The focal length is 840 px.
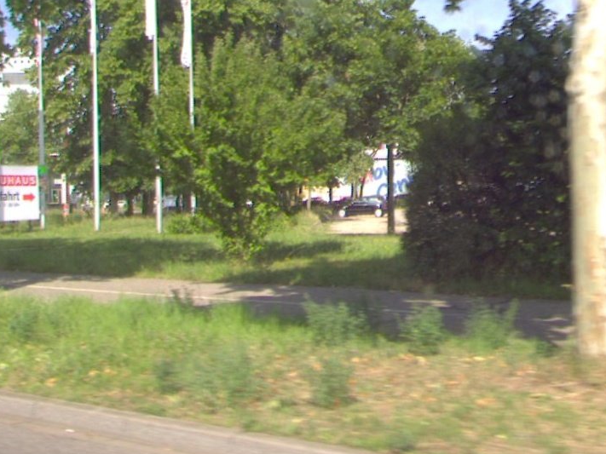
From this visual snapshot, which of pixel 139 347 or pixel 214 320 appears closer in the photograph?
pixel 139 347

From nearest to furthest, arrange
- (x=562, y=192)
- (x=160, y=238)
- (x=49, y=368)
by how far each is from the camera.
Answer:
(x=49, y=368)
(x=562, y=192)
(x=160, y=238)

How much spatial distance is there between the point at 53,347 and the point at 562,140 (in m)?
7.62

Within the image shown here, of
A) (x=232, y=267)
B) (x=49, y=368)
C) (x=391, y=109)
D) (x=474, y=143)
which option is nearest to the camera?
(x=49, y=368)

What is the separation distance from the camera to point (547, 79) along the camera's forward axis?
13.5 meters

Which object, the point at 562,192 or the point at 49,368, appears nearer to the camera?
the point at 49,368

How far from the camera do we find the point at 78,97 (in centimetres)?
5782

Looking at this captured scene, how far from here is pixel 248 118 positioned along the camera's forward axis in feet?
59.6

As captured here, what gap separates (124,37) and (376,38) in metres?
28.3

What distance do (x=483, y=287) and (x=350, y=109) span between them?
36.1 ft

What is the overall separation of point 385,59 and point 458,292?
11397 millimetres

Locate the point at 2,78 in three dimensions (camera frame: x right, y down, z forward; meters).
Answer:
(-5.77, -2.79, 17.08)

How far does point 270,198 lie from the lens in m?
18.7

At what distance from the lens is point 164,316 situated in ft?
32.3

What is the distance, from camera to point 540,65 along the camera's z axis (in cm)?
1271

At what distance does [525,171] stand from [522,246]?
2.96 m

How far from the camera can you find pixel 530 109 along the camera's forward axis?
43.1ft

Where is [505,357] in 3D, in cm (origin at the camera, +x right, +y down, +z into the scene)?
(189, 116, 762)

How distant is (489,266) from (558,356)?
677cm

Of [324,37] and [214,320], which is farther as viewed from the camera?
[324,37]

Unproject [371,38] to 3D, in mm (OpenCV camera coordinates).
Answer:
(2059, -5372, 24637)

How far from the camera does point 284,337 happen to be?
853 cm

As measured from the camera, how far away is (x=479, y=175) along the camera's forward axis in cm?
1394
